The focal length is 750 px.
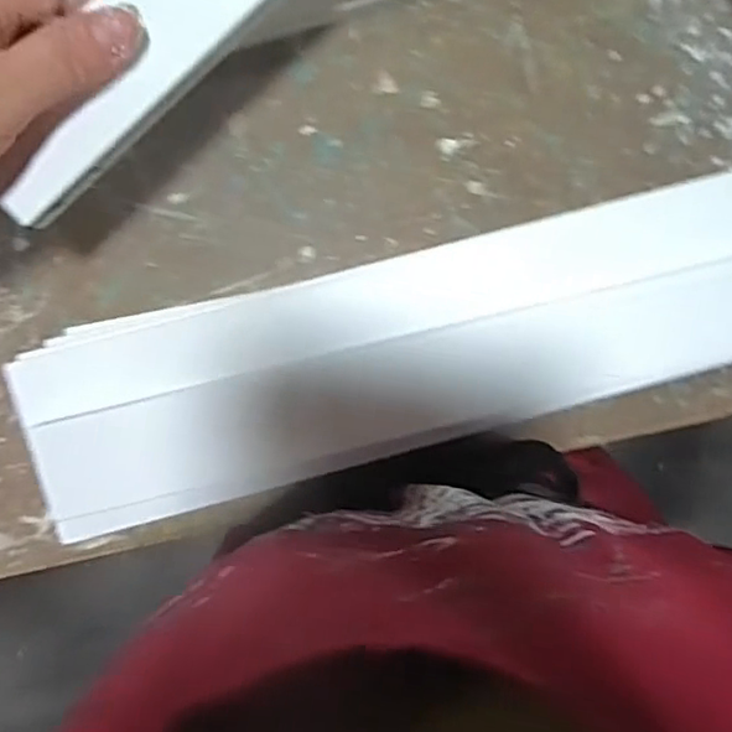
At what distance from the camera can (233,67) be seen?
38.4cm

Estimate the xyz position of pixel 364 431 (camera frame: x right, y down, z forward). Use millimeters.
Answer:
(1, 27, 317)

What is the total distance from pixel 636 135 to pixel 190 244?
0.795 ft

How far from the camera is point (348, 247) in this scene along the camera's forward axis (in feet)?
1.29

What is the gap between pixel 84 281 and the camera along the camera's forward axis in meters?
0.40

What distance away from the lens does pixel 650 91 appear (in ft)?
1.26

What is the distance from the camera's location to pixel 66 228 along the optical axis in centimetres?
40.1

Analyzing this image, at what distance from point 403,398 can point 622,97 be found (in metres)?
0.21

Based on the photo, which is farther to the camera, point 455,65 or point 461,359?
point 455,65

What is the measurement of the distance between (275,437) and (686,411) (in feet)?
0.77

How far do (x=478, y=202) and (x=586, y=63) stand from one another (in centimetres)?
9.2

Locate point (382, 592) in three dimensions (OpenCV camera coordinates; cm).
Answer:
(0.5, 6.3, 21.0)

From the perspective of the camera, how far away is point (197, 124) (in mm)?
389

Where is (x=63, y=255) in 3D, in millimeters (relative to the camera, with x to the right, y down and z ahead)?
(-154, -57, 401)

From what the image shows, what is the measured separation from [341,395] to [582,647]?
15.2 centimetres

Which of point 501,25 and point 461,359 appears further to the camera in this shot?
point 501,25

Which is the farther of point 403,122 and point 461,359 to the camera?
point 403,122

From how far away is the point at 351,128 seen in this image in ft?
1.27

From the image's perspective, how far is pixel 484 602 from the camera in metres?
0.21

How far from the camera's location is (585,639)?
196 millimetres

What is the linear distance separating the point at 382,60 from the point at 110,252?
17.2 cm
